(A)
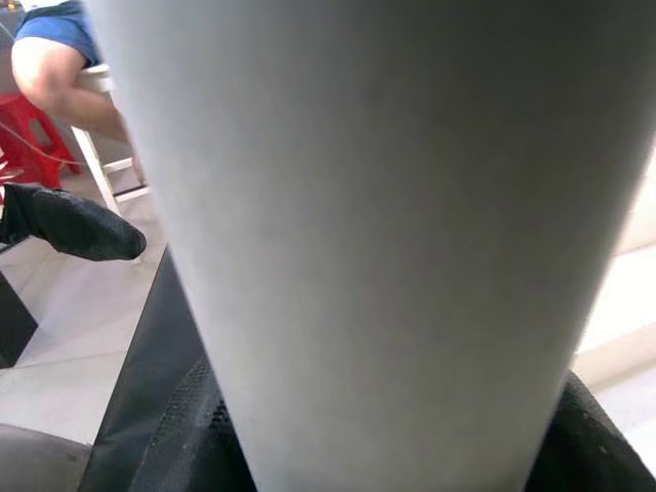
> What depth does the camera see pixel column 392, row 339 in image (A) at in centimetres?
5
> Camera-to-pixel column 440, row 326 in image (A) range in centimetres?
5
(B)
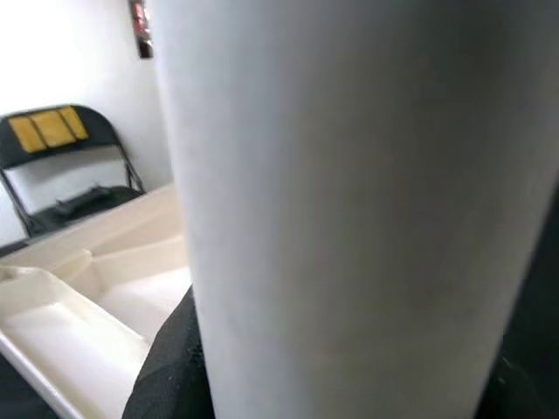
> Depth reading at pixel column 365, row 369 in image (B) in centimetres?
6
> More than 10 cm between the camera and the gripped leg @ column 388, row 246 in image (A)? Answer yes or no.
No.
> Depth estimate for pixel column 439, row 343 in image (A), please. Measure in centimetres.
5
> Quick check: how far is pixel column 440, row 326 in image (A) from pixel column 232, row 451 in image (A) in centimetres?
4
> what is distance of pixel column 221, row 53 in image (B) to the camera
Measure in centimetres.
4
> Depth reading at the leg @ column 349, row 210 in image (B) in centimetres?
5
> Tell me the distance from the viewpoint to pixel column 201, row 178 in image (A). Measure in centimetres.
5
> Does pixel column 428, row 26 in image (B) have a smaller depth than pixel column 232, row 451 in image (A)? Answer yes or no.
Yes.
